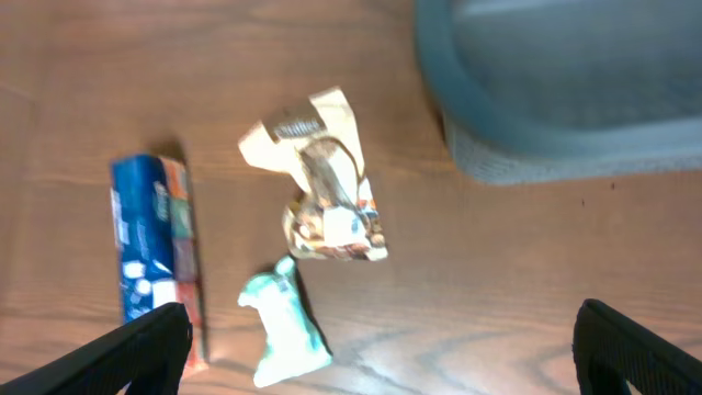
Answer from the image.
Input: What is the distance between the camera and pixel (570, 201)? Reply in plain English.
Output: Somewhere near 40.9 cm.
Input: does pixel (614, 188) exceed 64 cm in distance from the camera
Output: no
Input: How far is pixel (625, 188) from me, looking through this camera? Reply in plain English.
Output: Roughly 40.2 cm from the viewpoint.
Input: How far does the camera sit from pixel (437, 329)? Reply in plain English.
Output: I'd estimate 40.9 cm.
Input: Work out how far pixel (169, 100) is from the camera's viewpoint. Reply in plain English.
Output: I'd estimate 51.3 cm.
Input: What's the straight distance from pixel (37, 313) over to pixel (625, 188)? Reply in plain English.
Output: They're about 77.3 cm apart.
